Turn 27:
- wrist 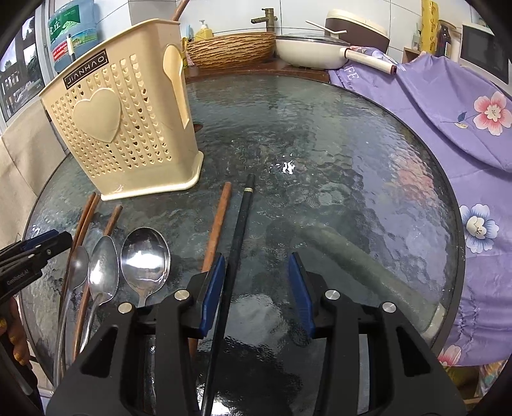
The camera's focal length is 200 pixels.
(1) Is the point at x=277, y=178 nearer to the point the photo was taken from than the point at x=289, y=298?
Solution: no
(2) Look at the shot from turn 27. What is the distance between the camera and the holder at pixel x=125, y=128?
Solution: The depth is 13.0 cm.
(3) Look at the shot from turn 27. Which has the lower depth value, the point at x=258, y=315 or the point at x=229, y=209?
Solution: The nearer one is the point at x=258, y=315.
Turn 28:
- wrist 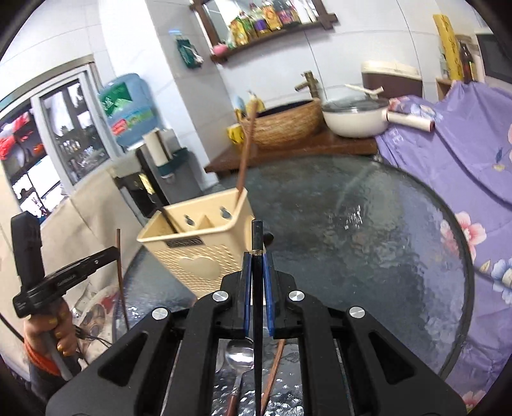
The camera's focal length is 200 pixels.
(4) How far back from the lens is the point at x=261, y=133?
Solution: I'd estimate 77.8 cm.
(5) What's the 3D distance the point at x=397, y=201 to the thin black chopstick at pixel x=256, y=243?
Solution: Looks like 35.7 cm.
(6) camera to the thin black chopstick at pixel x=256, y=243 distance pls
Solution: Roughly 12.6 cm.
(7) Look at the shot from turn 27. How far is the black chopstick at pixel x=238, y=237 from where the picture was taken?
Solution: Close to 14.9 cm.
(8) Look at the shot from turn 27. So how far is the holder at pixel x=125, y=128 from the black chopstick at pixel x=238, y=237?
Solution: Roughly 13.3 cm.
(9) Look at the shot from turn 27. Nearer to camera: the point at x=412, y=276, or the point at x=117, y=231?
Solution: The point at x=412, y=276 is closer.
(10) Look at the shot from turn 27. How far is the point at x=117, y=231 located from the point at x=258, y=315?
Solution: It comes to 15.4 cm.
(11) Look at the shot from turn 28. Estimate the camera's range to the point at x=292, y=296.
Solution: It's about 7.9 cm away.
